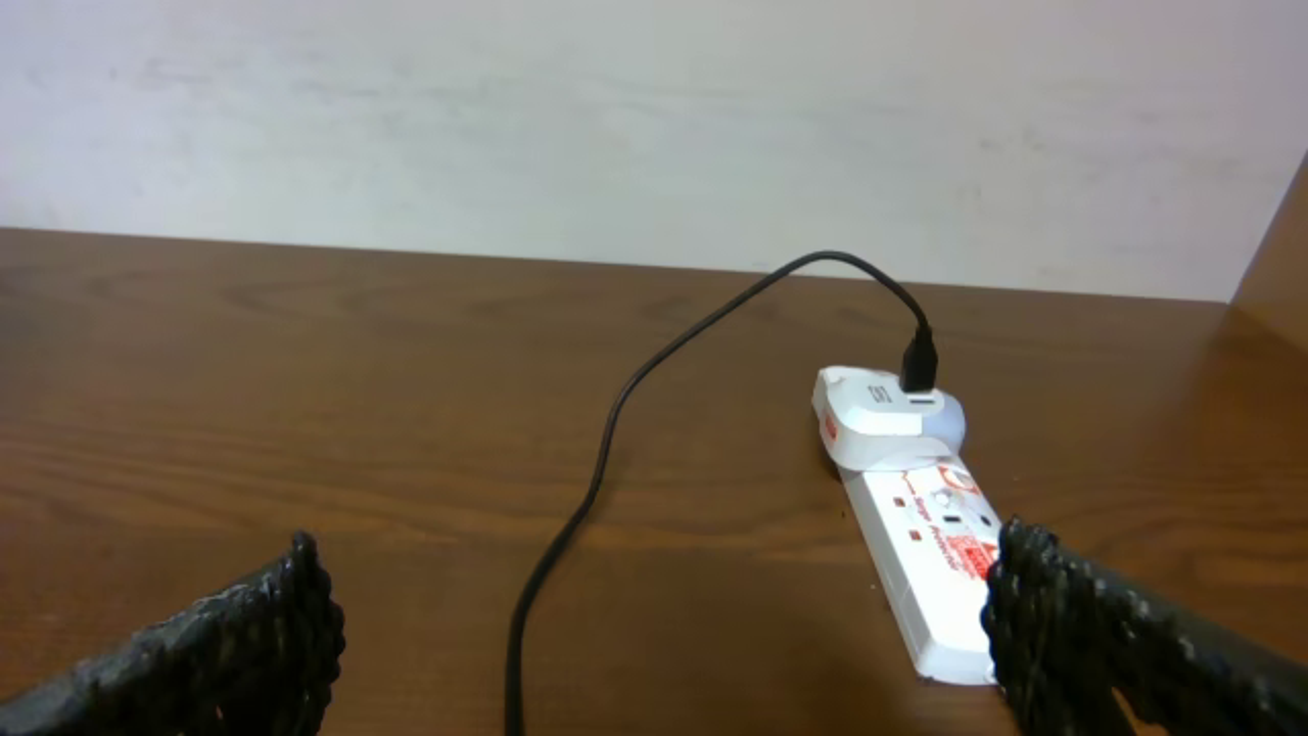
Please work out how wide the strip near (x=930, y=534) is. approx. 6.3 centimeters
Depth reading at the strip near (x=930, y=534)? approx. 30.1 centimeters
